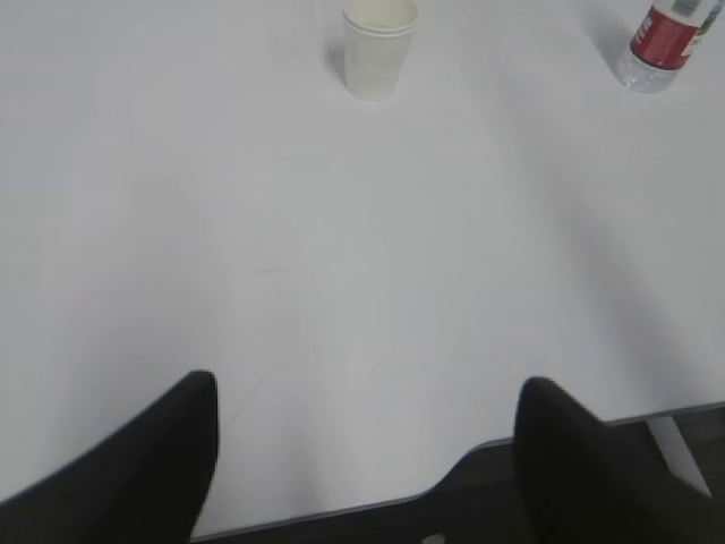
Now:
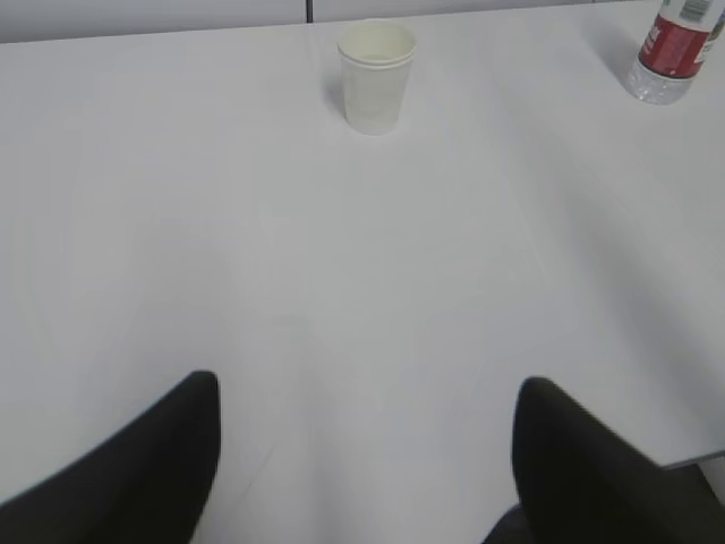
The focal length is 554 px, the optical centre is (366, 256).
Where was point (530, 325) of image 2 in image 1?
[506, 291]
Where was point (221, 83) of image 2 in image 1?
[224, 38]
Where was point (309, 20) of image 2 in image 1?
out of view
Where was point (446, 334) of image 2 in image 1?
[428, 294]
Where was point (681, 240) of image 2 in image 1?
[651, 223]
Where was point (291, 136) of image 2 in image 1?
[291, 96]
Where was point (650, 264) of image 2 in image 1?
[621, 243]
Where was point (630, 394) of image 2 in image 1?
[590, 358]
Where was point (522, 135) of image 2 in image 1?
[513, 113]
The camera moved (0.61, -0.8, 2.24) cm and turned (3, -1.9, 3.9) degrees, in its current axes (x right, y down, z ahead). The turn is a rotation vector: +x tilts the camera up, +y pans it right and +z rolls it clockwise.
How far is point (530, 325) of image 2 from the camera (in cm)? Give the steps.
Match in image 1: (506, 291)
Lens distortion: small
Corrected for the turn = (506, 291) rotated by (-3, 1.9, -3.9) degrees = (529, 310)
Disparity in y = 310 − 325 = -15 px
Pixels from centre = 310 − 256 = 54 px
Depth = (focal length × move down − pixels from centre × move ahead) ÷ disparity = (554 × (-0.8) − 54 × 2.24) ÷ (-15) = (-443.2 − 120.96) ÷ (-15) = -564.16 ÷ (-15) = 37.6 cm
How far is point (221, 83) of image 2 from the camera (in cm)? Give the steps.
Match in image 1: (224, 38)
Lens distortion: small
Corrected for the turn = (224, 38) rotated by (-3, 1.9, -3.9) degrees = (233, 82)
Disparity in x = 233 − 221 = 12 px
Pixels from centre = 233 − 366 = -133 px
Depth = (focal length × move right − pixels from centre × move ahead) ÷ disparity = (554 × 0.61 − (-133) × 2.24) ÷ 12 = (337.94 − (-297.92)) ÷ 12 = 635.86 ÷ 12 = 53.0 cm
